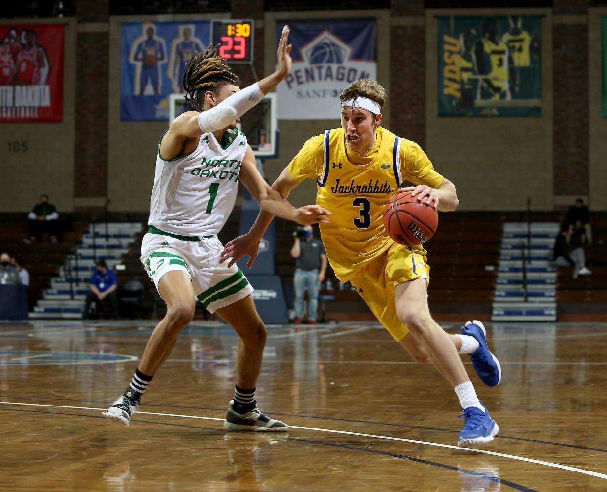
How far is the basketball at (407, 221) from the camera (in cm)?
454.7
